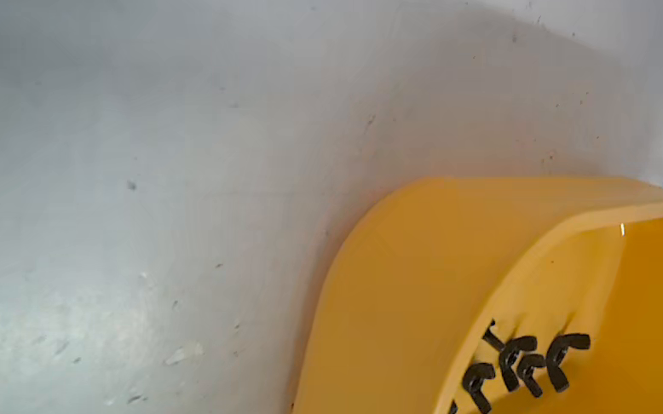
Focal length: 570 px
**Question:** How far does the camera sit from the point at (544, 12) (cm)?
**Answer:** 21.0 cm

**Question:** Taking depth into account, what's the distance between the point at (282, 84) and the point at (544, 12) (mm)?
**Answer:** 118 mm

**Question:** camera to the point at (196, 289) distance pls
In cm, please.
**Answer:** 16.4 cm

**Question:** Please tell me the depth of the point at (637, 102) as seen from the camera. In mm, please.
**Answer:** 294 mm

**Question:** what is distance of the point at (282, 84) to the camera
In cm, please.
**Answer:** 15.4 cm

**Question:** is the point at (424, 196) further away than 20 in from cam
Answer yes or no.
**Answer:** no

